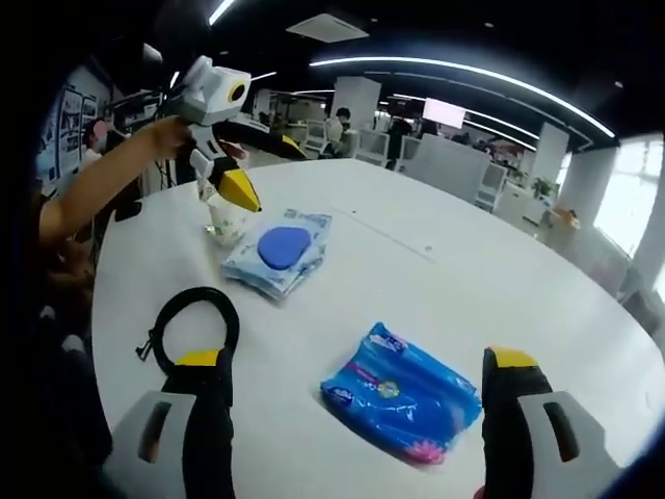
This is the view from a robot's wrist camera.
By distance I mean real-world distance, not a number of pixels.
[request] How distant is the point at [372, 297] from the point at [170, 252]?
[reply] Best guess: 0.36 metres.
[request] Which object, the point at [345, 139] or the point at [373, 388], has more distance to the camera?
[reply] The point at [345, 139] is farther.
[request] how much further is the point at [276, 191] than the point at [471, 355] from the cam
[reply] Close to 0.33 metres.
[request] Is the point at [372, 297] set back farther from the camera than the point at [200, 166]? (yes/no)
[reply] Yes
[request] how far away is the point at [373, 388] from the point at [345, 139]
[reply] 3.28 metres or so.
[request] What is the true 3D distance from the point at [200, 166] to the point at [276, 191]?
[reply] 0.42 metres
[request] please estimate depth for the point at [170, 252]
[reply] About 0.29 metres from the camera.
